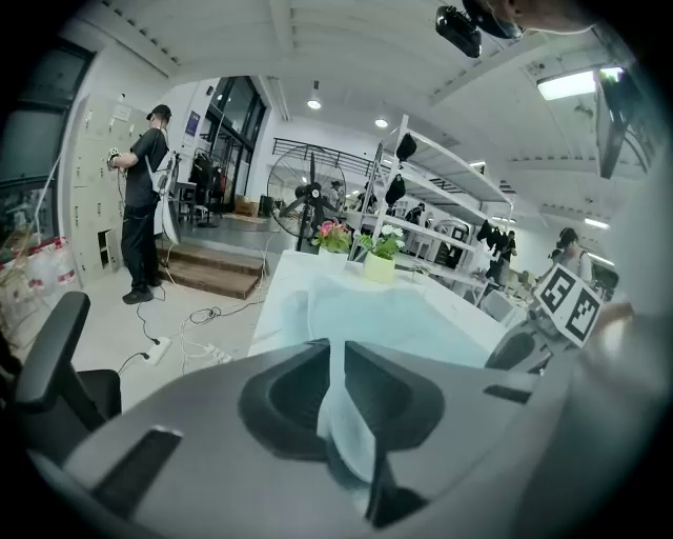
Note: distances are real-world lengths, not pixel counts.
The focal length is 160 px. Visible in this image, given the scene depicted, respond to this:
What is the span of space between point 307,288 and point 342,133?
7886mm

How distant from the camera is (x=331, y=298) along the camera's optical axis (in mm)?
323

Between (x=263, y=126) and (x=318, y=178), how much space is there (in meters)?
6.14

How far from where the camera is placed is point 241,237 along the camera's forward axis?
90.98 inches

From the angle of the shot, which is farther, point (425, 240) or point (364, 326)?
point (425, 240)

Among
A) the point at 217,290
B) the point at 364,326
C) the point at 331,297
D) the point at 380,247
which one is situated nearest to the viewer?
the point at 364,326

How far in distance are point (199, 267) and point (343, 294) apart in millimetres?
1895

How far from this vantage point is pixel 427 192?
4.796ft

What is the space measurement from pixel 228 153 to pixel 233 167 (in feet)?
1.90

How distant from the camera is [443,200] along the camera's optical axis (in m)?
1.52

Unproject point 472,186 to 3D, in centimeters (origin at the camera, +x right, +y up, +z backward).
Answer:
(185.6, 107.8, -161.8)

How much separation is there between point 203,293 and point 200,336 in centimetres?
57.9

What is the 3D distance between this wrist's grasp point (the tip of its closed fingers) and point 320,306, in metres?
0.18

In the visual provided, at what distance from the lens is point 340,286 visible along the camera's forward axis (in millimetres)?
386

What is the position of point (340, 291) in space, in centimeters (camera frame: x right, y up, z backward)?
(1.0, -5.7, -35.9)

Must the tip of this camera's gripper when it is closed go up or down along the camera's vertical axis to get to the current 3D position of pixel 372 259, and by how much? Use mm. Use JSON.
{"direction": "up", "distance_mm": 75}

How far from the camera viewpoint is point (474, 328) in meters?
0.32

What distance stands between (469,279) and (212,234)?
3852 mm

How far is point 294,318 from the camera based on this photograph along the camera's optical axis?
241 mm

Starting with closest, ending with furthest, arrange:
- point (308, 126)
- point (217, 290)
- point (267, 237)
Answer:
point (217, 290) → point (267, 237) → point (308, 126)

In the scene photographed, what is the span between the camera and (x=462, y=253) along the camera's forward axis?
7.461 feet

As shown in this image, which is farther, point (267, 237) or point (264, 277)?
point (267, 237)

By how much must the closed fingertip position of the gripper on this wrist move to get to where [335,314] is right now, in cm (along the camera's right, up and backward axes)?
(-0.8, -3.3, -16.8)

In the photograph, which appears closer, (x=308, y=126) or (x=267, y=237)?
(x=267, y=237)

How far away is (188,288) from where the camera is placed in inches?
48.00

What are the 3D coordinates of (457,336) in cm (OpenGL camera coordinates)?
(26.5, -15.2, -27.7)

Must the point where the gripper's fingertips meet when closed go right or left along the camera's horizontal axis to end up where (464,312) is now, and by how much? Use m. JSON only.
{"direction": "right", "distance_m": 0.402}
